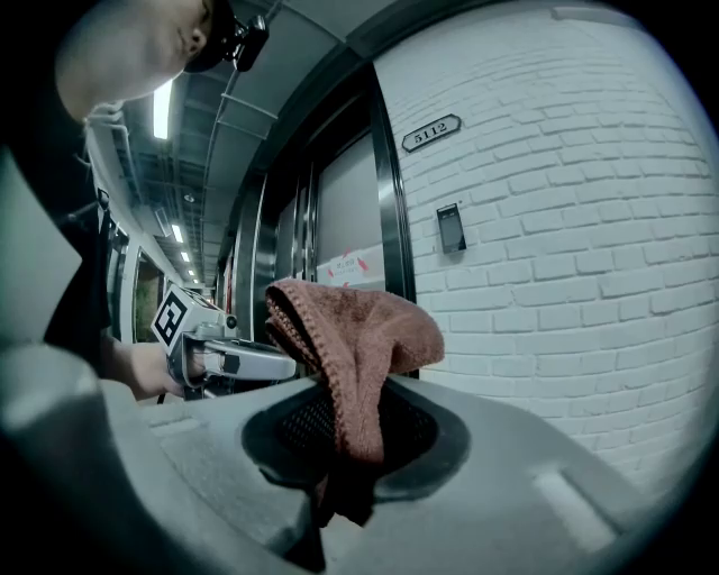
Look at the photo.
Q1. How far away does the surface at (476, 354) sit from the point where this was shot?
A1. Approximately 422 mm.

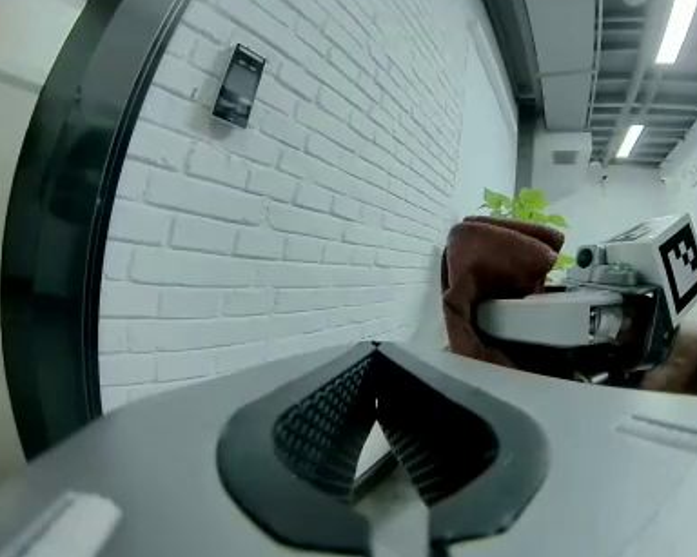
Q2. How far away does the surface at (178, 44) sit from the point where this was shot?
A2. Approximately 328 mm.

